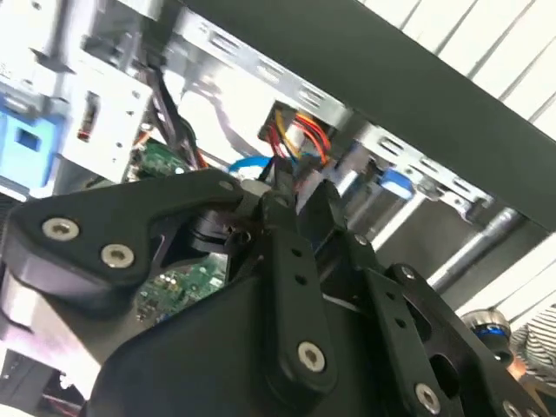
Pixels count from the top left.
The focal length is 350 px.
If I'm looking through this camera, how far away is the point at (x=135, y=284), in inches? 2.6 inches.
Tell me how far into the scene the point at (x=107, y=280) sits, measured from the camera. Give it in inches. 2.5 inches.
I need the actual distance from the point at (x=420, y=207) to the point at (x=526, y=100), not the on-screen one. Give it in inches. 6.1 inches.
